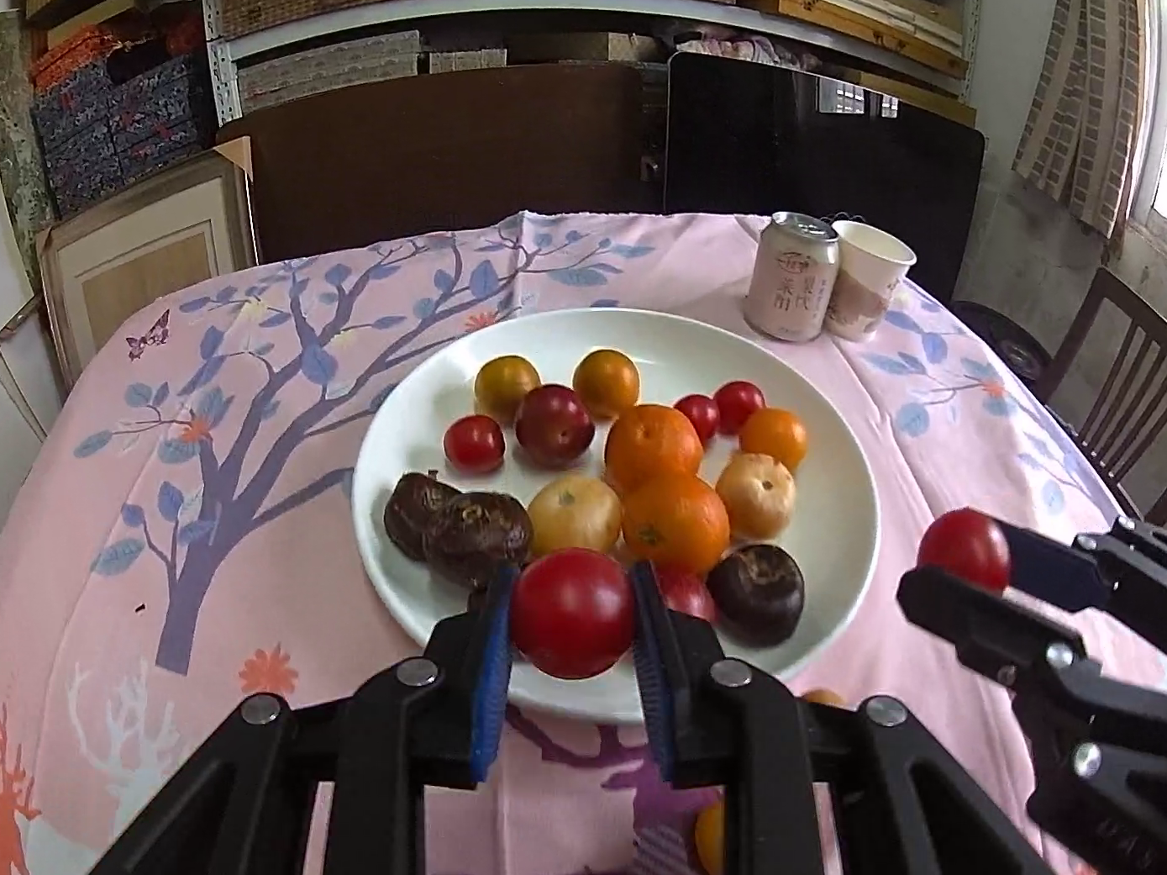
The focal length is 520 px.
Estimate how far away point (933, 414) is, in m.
0.310
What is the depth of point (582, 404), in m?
0.257
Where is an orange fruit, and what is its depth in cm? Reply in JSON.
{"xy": [674, 519], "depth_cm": 19.7}
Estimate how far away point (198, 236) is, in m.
0.792
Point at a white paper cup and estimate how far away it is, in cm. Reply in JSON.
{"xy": [875, 260], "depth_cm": 31.6}
